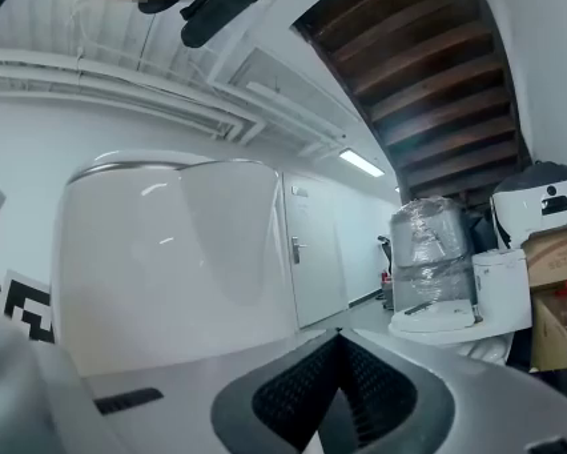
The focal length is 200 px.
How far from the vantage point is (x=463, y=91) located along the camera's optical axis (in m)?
1.010

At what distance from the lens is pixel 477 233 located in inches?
52.00

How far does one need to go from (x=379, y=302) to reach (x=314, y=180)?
2356mm

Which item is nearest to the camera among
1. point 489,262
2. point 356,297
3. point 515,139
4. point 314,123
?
point 489,262

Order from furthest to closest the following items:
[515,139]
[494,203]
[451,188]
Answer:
1. [451,188]
2. [515,139]
3. [494,203]

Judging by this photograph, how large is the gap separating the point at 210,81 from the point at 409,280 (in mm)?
2195

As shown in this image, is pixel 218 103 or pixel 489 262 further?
pixel 218 103

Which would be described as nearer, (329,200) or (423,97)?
(423,97)

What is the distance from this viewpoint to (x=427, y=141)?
4.985 ft

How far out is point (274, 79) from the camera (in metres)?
1.851

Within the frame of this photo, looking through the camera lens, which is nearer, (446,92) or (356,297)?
(446,92)

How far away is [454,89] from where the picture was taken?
102.8cm

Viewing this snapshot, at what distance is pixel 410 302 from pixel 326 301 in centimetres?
176.8

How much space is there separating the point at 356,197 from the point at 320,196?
110.6cm

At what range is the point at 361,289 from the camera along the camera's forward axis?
336.3 cm

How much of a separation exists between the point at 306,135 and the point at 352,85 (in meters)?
1.107

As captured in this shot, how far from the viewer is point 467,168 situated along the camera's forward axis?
4.531 ft

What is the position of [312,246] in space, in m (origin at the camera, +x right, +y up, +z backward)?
(0.395, -0.281, -2.819)

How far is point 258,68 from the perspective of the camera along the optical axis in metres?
1.715

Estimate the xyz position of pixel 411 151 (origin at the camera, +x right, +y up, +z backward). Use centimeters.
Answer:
(122.8, 78.3, -166.2)

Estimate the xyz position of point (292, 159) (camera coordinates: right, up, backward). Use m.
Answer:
(0.102, 0.994, -2.922)

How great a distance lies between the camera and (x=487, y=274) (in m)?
0.546

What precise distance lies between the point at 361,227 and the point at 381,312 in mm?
1758
